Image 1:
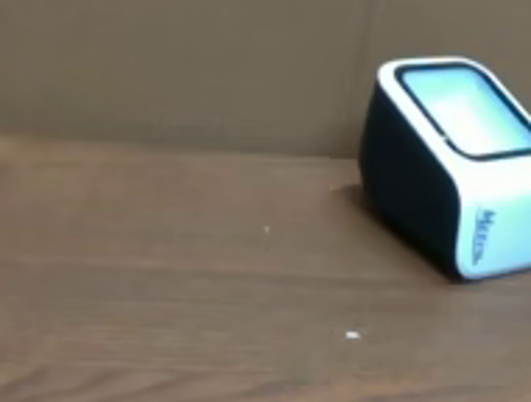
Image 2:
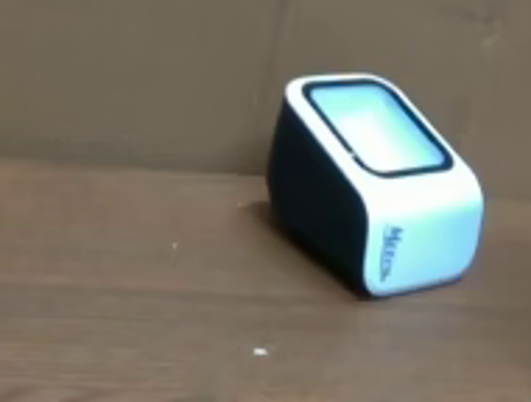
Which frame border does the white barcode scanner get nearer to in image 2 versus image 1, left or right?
left
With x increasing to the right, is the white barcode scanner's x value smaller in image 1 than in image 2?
no
